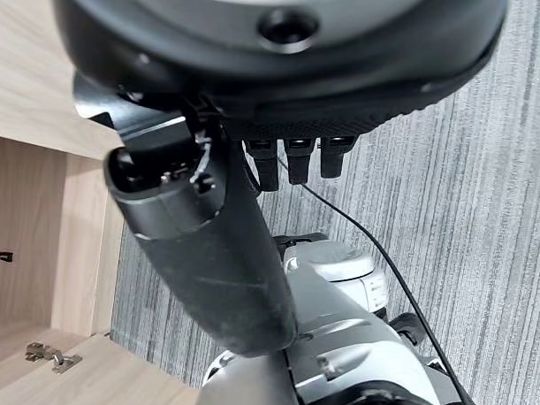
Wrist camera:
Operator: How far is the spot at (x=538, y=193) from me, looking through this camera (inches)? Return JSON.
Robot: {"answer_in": 20.7}
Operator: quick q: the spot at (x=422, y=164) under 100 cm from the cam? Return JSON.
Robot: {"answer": true}
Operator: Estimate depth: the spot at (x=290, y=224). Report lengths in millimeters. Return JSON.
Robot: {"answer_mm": 601}
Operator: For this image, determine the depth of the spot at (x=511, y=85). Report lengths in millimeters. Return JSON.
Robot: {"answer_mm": 539}
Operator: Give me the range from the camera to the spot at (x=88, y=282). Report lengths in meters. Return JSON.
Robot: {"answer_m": 0.603}
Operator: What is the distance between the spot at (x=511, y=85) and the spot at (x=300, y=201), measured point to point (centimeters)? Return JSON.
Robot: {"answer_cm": 47.6}
